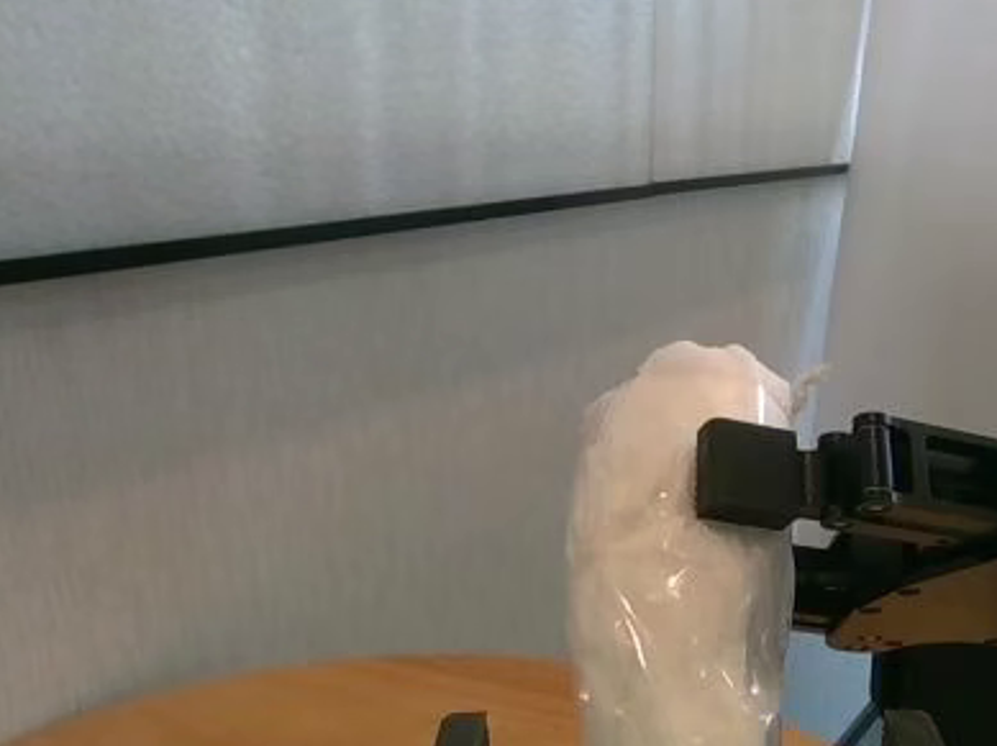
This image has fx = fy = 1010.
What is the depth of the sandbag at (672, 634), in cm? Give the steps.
Real size ≈ 4.2 cm
Edge pixels: (567, 634), (788, 634)
Apparent size = 788 - 567 = 221 px
Distance from the camera = focal length × real size / apparent size = 1010 × 4.2 / 221 = 19.2 cm
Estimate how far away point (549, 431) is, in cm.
86.6
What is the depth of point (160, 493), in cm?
56.9
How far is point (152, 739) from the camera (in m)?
0.527
